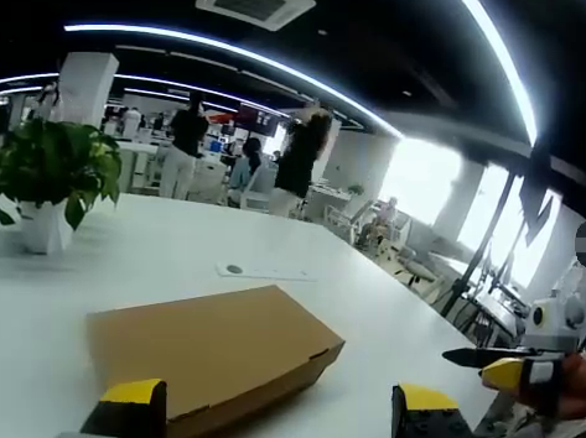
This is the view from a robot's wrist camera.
camera to the point at (452, 422) distance pls
0.2 ft

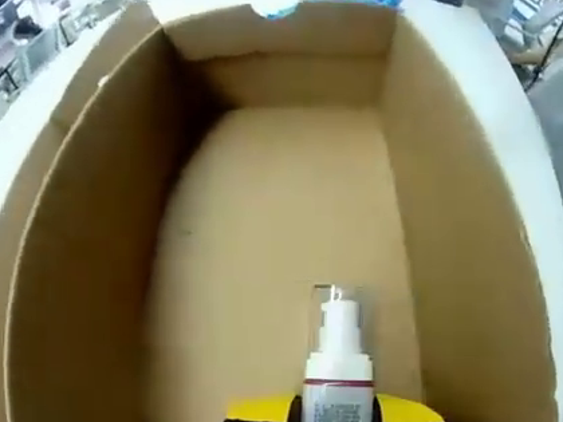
camera to the point at (270, 184) distance pls
0.6 ft

